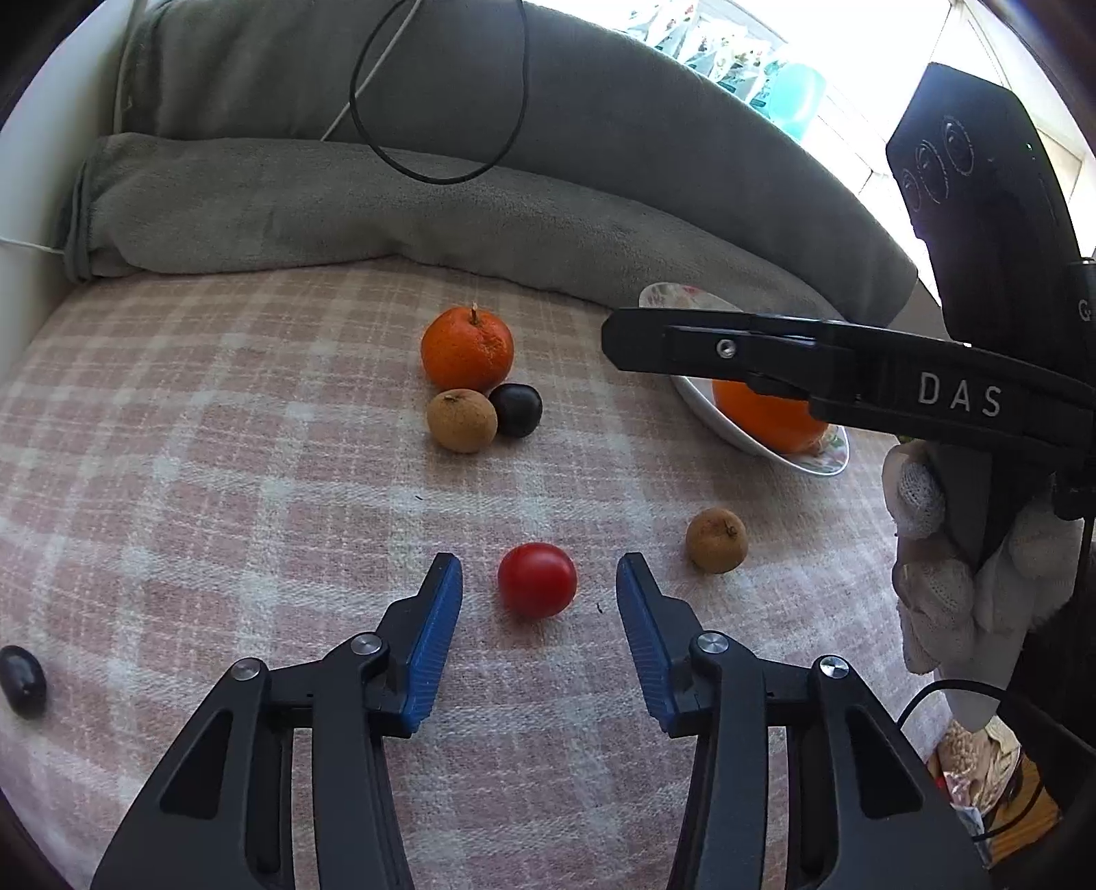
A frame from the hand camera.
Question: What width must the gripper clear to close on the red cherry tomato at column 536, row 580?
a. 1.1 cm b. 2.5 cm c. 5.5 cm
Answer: b

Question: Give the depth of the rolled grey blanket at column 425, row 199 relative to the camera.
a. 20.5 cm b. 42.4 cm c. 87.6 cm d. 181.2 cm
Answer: a

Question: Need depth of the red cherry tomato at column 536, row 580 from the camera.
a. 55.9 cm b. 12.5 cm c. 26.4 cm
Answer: b

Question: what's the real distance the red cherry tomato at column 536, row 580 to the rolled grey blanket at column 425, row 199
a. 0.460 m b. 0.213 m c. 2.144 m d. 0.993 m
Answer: b

